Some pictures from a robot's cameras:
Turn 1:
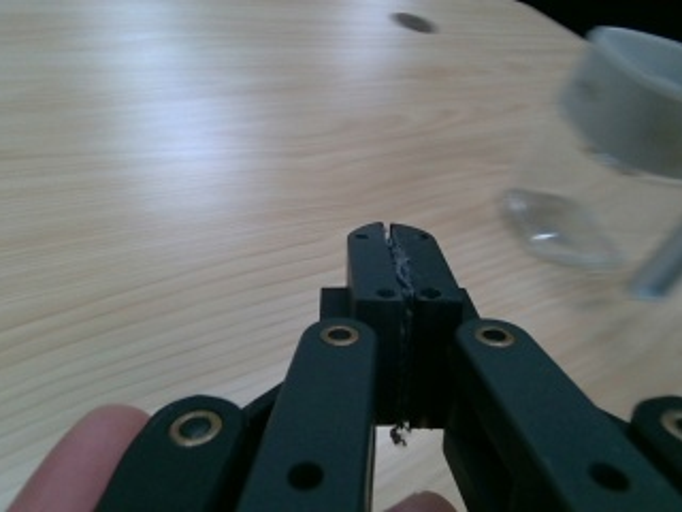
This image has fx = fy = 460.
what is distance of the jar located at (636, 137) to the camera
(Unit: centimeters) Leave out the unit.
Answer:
21
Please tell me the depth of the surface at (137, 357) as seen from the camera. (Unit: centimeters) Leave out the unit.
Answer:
17
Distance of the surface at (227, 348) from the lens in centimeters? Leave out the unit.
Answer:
18
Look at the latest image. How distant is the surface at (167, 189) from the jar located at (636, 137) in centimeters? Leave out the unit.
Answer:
22
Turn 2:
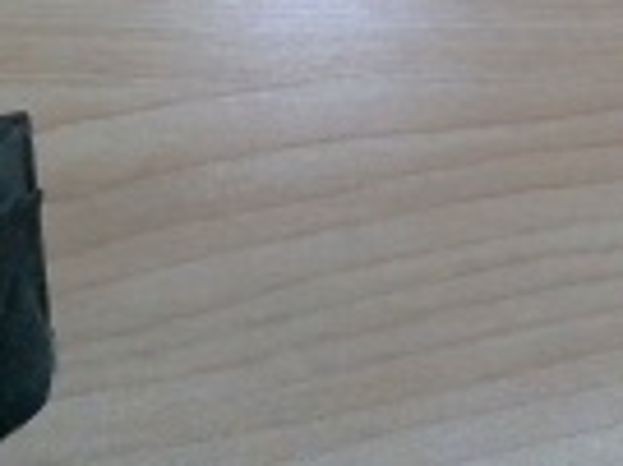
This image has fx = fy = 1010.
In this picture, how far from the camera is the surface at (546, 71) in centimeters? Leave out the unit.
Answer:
18
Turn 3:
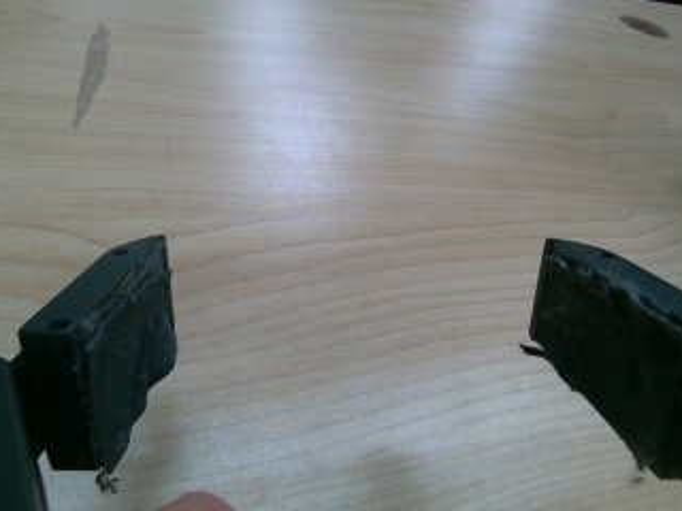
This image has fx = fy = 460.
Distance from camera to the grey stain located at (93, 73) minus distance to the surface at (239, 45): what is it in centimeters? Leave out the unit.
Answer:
-5
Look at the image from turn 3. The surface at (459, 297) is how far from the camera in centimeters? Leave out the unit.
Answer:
16
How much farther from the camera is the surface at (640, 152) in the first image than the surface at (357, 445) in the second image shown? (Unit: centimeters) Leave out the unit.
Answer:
8
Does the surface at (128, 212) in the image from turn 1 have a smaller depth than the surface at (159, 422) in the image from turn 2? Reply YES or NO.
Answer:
NO
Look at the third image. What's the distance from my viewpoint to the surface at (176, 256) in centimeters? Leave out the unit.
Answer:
14
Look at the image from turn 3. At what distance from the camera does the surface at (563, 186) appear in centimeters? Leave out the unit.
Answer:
23
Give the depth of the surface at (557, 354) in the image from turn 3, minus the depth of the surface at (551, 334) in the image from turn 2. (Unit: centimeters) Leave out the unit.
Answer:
-5
